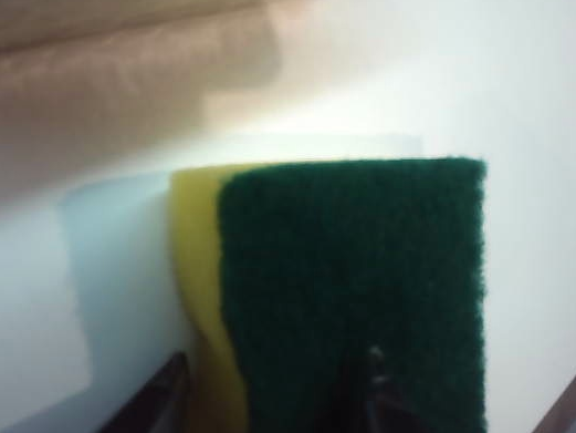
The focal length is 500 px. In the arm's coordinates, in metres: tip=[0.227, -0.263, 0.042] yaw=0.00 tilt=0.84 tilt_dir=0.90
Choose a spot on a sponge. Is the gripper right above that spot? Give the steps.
Sponge: pixel (348, 280)
Spot straight below the gripper: (274, 373)
Error right in the image: about 0.008 m
Error up in the image: about 0.018 m
Image right, in the arm's axes = (cos(yaw), sin(yaw)) = (cos(0.00), sin(0.00)) = (1.000, 0.000)
Image up, in the arm's axes = (-sin(yaw), cos(yaw)) = (0.000, 1.000)
Move = error right * image right + error up * image up = 0.008 * (1.000, 0.000) + 0.018 * (0.000, 1.000) = (0.008, 0.018) m
Target = tip + move = (0.227, -0.263) + (0.008, 0.018) = (0.235, -0.245) m
Length of the move = sqrt(0.008^2 + 0.018^2) = 0.01970 m
Lined up (within 0.02 m)? 0.01970 < 0.02, so yes
